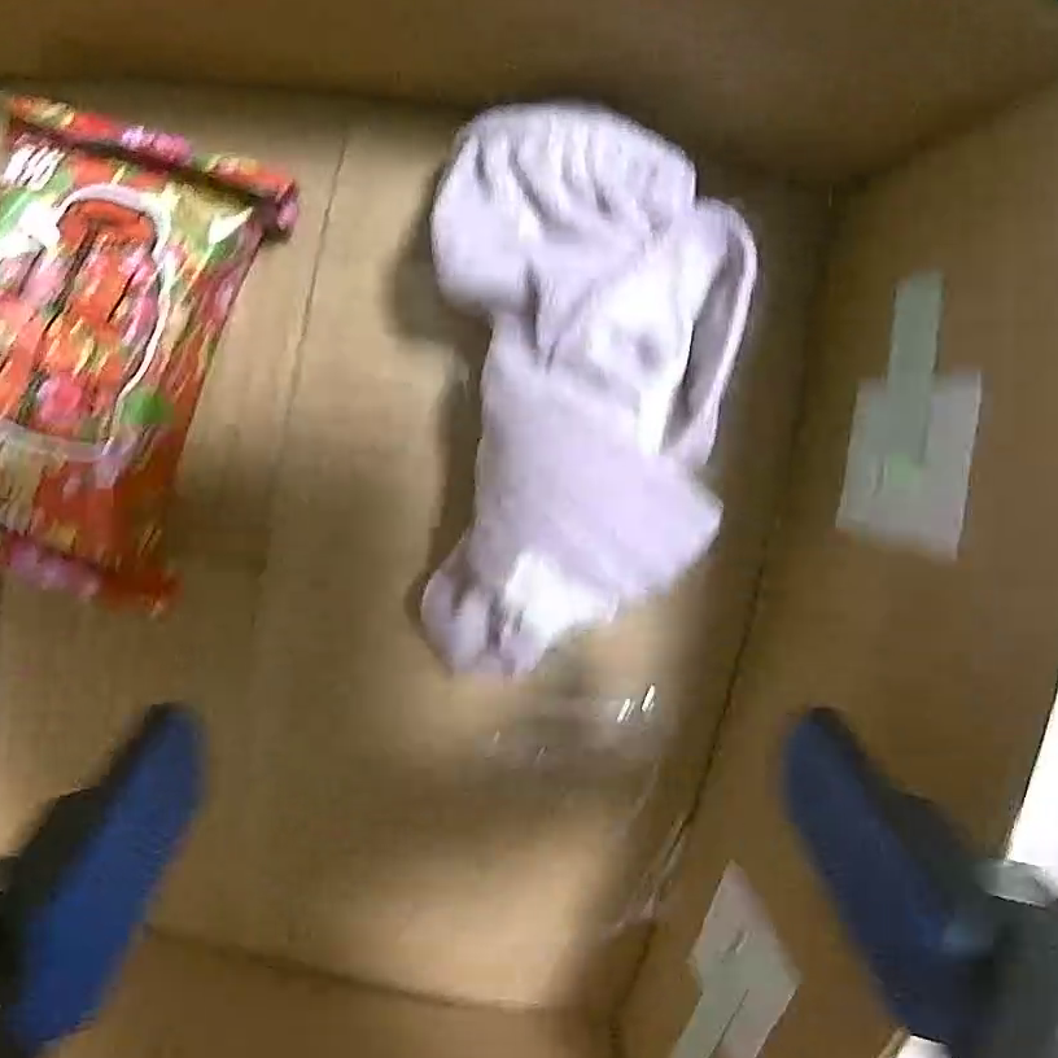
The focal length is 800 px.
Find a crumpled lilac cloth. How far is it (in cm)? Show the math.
Position in the image: (600, 367)
Edge pixels: (585, 630), (597, 108)
Apparent span = √((597 - 585)² + (630 - 108)²) = 522 px
Physical span ≈ 9.9 cm
Depth = focal length · physical span / apparent span = 800 · 9.9 / 522 = 15.2 cm
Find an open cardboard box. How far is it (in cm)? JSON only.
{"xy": [989, 237], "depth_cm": 10.8}
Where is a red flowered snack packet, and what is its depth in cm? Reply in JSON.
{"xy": [81, 340], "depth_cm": 15.8}
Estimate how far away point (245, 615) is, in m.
0.189
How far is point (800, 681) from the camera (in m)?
0.152
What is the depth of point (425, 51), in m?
0.145
